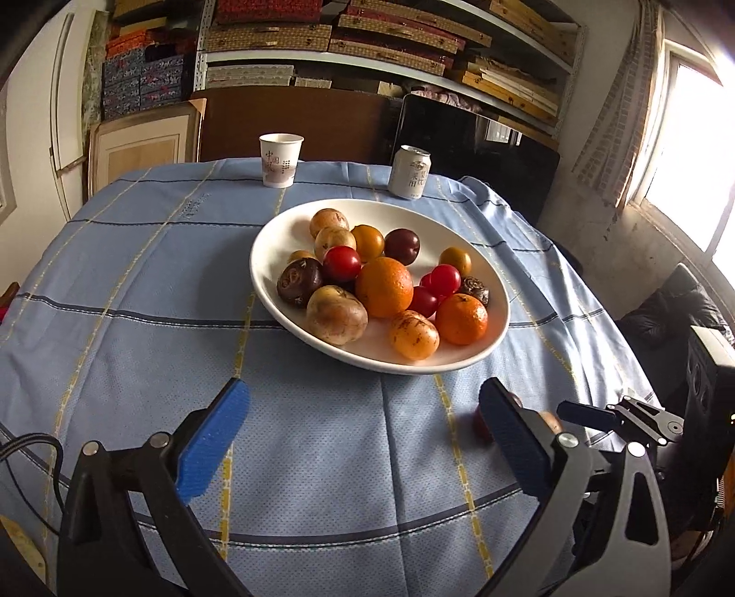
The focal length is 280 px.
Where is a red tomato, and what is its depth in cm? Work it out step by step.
Pixel: (343, 266)
Endpoints: (323, 266), (360, 262)
Span in the image = √((360 - 323)² + (266 - 262)²) = 37 px
Actual span ≈ 3.0 cm
Depth = focal length · actual span / span in the image = 280 · 3.0 / 37 = 22.7 cm
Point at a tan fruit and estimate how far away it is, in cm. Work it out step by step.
Pixel: (414, 336)
Endpoints: (392, 319), (434, 352)
Span in the image = √((434 - 392)² + (352 - 319)²) = 53 px
Actual span ≈ 3.9 cm
Depth = focal length · actual span / span in the image = 280 · 3.9 / 53 = 20.6 cm
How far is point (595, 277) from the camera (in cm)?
113.4
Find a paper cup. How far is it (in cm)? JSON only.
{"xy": [279, 150], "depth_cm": 38.0}
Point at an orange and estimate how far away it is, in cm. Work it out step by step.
Pixel: (384, 284)
Endpoints: (368, 262), (400, 311)
Span in the image = √((400 - 368)² + (311 - 262)²) = 59 px
Actual span ≈ 4.5 cm
Depth = focal length · actual span / span in the image = 280 · 4.5 / 59 = 21.4 cm
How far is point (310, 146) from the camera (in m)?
1.101
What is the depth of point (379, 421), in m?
0.184
